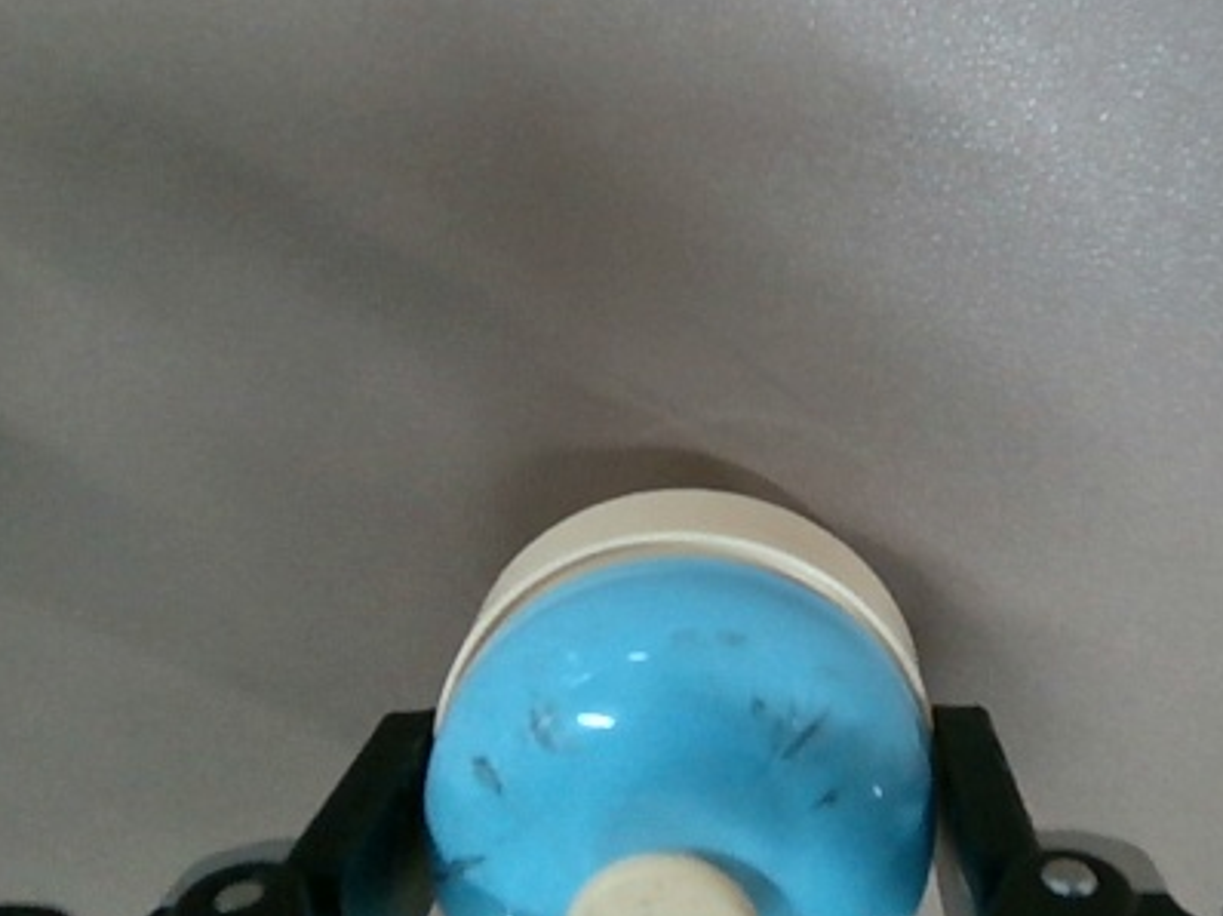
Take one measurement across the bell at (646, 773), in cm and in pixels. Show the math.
Actual size ≈ 5.5 cm
Edge pixels: (428, 773), (932, 773)
Size in pixels = 932 − 428 = 504 px
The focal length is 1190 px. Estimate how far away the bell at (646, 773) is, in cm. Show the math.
Depth = focal length × actual size / size in pixels = 1190 × 5.5 / 504 = 13.0 cm
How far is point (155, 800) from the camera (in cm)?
17.1
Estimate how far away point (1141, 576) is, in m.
0.169
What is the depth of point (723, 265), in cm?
15.8
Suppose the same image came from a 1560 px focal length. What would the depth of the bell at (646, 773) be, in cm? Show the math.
Depth = focal length × actual size / size in pixels = 1560 × 5.5 / 504 = 17.0 cm
